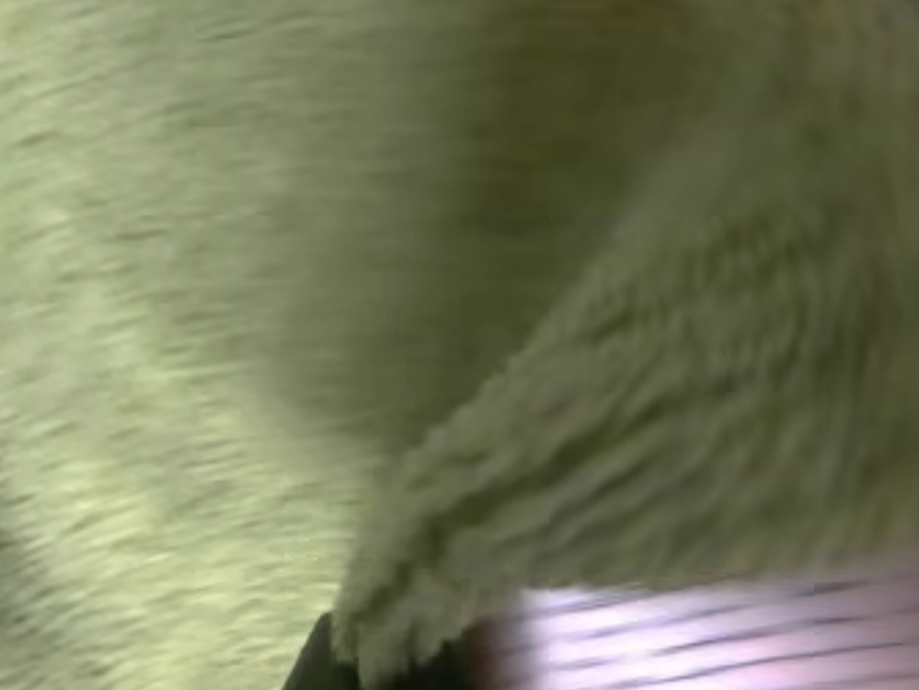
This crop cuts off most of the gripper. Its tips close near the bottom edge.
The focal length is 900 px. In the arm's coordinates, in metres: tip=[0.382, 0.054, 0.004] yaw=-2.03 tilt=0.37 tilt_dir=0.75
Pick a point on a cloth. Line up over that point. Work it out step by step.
Cloth: at (186, 249)
Going straight down, the gripper lands at: (401, 617)
Gap right in the picture ≈ -0.028 m
Gap up in the picture ≈ 0.042 m
Picture right, in the arm's axes = (cos(yaw), sin(yaw)) = (cos(-2.03), sin(-2.03)) = (-0.443, -0.896)
Picture up, in the arm's axes = (-sin(yaw), cos(yaw)) = (0.896, -0.443)
Move = gap right × picture right + gap up × picture up = -0.028 × (-0.443, -0.896) + 0.042 × (0.896, -0.443) = (0.050, 0.006) m
New position = tip + move = (0.382, 0.054) + (0.050, 0.006) = (0.432, 0.060) m
Length of the move = √(0.050² + 0.006²) = 0.050 m
Already lined up (within 0.02 m)? 0.050 ≥ 0.02, so no
